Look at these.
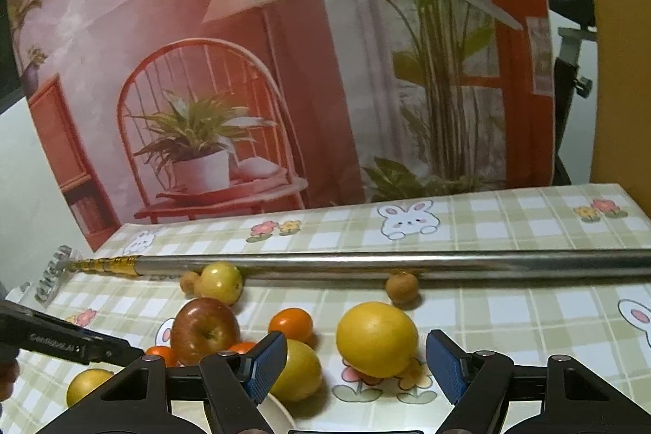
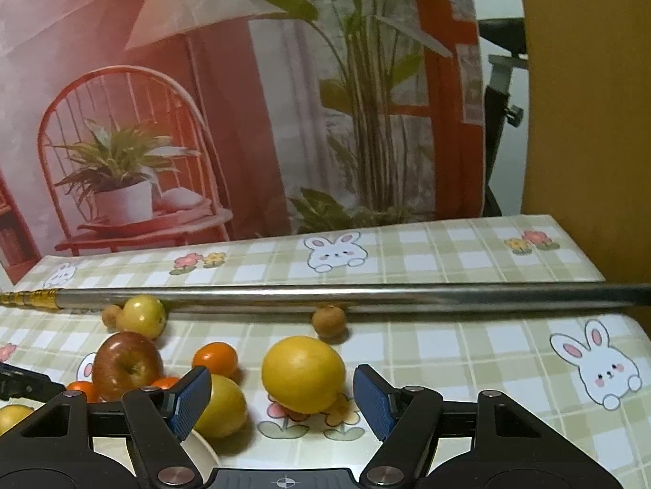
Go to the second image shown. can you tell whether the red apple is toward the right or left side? Left.
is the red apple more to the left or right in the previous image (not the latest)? Left.
